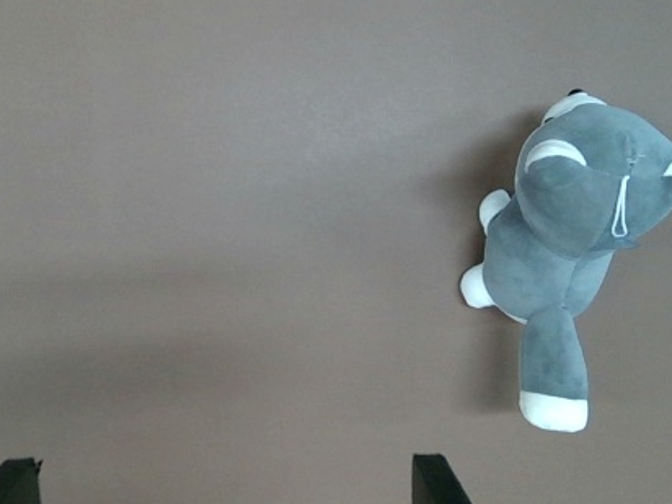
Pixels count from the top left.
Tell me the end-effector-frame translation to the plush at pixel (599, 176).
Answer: 24.9 cm right; 6.8 cm up; 29.1 cm forward
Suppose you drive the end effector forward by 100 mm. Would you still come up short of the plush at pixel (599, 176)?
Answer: yes
